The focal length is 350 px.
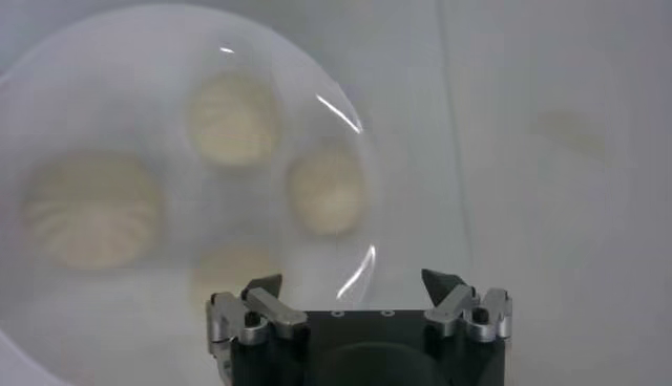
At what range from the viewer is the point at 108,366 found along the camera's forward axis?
24.2 cm

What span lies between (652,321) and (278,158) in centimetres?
37.7

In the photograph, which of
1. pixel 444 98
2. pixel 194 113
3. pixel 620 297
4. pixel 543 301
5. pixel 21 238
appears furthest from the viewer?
pixel 444 98

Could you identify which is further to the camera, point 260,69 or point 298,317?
point 260,69

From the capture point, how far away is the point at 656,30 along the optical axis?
30.1cm

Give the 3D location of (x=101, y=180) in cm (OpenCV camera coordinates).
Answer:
(-17.5, -1.4, 25.3)

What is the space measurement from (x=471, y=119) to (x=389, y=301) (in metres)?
0.256

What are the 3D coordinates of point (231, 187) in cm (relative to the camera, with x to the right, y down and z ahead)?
(-9.4, -1.1, 30.5)

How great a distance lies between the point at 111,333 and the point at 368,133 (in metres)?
0.301

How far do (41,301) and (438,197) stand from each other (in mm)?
405

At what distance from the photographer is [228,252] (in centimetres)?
29.6

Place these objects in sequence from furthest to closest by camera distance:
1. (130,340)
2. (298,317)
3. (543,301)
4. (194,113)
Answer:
(543,301)
(194,113)
(130,340)
(298,317)

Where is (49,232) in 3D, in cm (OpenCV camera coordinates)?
(-19.7, 2.2, 23.3)

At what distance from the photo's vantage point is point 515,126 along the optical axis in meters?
0.403

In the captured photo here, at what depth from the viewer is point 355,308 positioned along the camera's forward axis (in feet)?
1.182

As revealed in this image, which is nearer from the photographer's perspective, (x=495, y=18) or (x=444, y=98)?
(x=495, y=18)

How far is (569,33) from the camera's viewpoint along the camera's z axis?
0.351 meters

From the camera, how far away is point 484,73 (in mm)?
429

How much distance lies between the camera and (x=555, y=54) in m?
0.362

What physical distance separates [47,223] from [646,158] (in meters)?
0.485

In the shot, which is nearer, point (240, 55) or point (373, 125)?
point (240, 55)

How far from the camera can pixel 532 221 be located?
39.4 cm

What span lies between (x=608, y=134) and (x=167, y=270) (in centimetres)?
41.7
